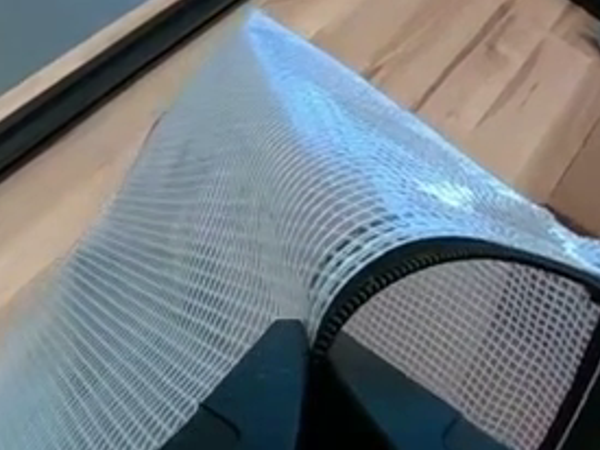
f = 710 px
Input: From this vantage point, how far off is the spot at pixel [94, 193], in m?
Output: Maybe 0.390 m.
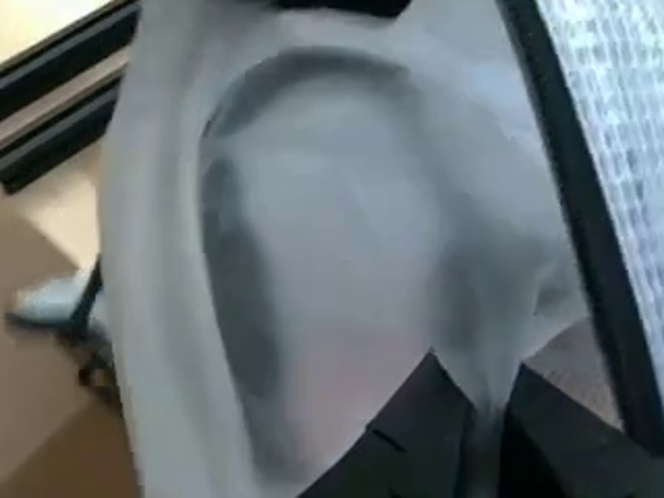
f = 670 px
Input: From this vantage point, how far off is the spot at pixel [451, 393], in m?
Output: Maybe 0.083 m.
